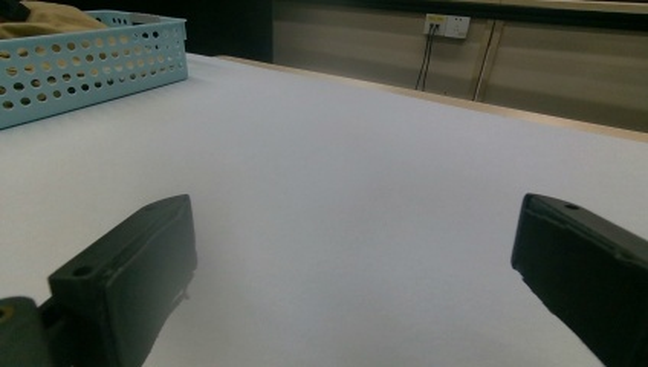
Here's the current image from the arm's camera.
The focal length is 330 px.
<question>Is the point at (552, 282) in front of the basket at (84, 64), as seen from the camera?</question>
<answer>Yes</answer>
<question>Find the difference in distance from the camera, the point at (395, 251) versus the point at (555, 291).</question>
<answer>12.7 cm</answer>
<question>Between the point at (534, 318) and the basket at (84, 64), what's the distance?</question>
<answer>48.4 cm</answer>
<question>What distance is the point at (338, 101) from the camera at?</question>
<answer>43.2 cm</answer>
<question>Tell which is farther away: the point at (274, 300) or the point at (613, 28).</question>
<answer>The point at (613, 28)</answer>
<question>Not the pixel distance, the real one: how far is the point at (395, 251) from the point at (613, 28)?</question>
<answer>142.3 cm</answer>
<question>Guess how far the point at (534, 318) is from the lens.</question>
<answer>16.9 cm</answer>
